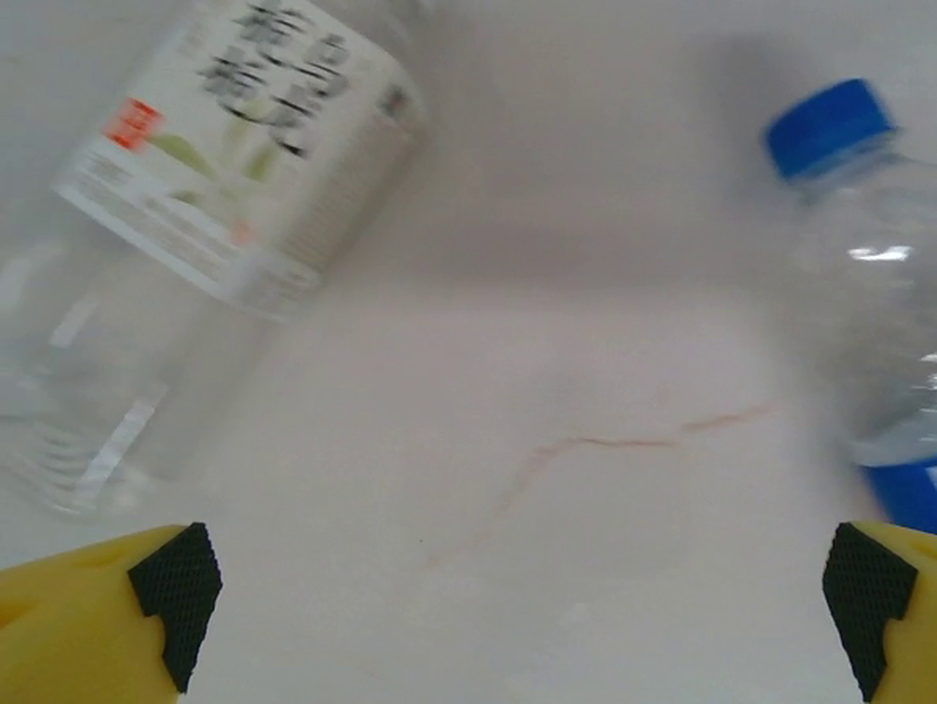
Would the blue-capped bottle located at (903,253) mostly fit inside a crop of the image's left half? No.
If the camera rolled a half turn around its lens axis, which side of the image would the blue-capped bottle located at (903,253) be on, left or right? Left.
